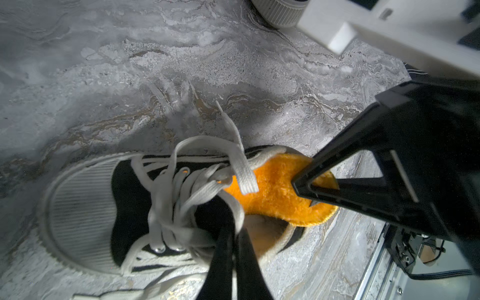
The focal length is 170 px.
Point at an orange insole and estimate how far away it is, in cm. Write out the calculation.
Position in the image: (277, 202)
Endpoints: (264, 164), (294, 225)
Apparent span = √((294 - 264)² + (225 - 164)²) = 68 px
Real span ≈ 5.2 cm
Distance = focal length × real span / apparent span = 170 × 5.2 / 68 = 13.0 cm
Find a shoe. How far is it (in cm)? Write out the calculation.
Position in the image: (134, 213)
Endpoints: (59, 260), (306, 157)
Apparent span = √((306 - 59)² + (260 - 157)²) = 268 px
Real span ≈ 20.8 cm
Distance = focal length × real span / apparent span = 170 × 20.8 / 268 = 13.2 cm
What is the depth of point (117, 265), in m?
0.132
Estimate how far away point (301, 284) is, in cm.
21.6
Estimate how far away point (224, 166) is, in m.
0.125
